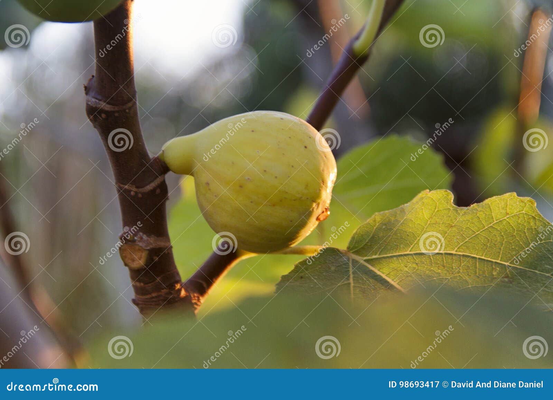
What's the distance to the ripe fig @ (259, 177) from the camera position?
Answer:
The estimated depth of the ripe fig @ (259, 177) from the camera is 229 mm.
Range to point (294, 193)?
Answer:
Point (294, 193) lies at roughly 232 mm from the camera.
Find the real distance, not the image one, between point (449, 245) and the ripe fig @ (259, 177).
Answer:
A string stretched from point (449, 245) to the ripe fig @ (259, 177) would measure 67 mm.
depth from camera for point (449, 245)
Answer:
Measured from the camera, point (449, 245) is 239 mm away.
